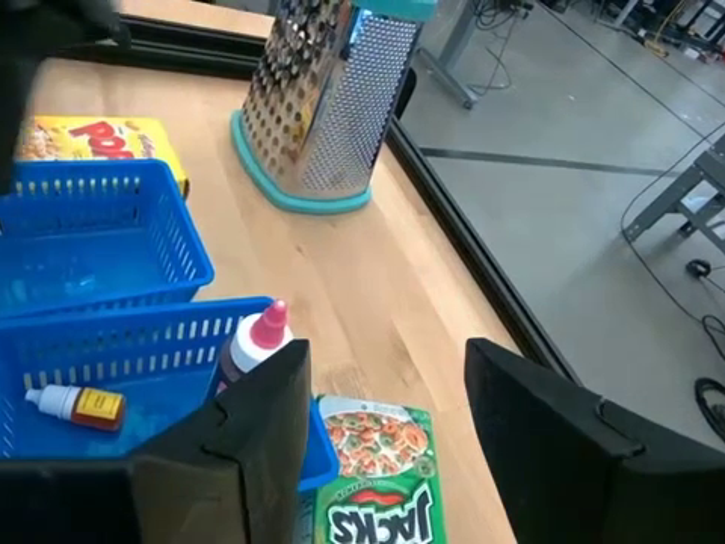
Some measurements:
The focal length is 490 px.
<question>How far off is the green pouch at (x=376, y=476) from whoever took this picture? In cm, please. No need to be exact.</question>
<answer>About 26 centimetres</answer>
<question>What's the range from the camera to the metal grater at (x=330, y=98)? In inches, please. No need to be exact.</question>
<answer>About 15 inches</answer>
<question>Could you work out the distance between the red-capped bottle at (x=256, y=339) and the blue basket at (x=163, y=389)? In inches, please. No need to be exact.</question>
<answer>About 4 inches</answer>
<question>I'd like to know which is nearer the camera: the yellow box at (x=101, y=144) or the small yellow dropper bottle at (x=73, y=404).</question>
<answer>The small yellow dropper bottle</answer>
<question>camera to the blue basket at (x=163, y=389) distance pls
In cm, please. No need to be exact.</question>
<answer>About 28 centimetres</answer>
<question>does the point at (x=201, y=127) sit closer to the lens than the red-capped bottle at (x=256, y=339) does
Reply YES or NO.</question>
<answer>NO</answer>
